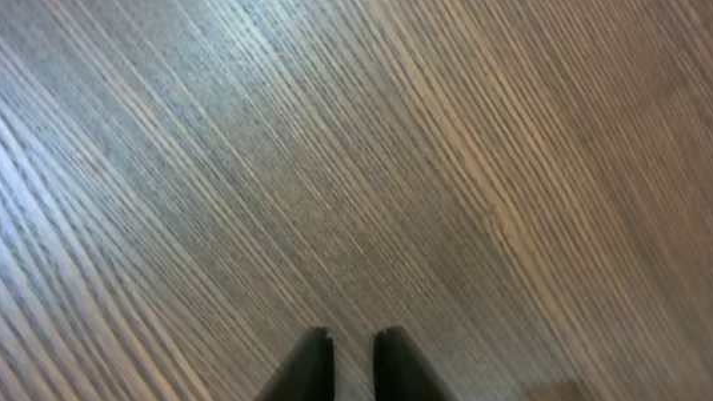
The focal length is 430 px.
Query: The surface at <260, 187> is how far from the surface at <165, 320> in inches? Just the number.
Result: 2.3
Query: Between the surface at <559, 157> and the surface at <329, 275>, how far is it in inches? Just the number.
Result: 3.9
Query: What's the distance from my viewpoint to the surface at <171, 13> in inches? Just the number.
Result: 5.9
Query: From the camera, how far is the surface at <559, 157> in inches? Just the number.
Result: 6.6
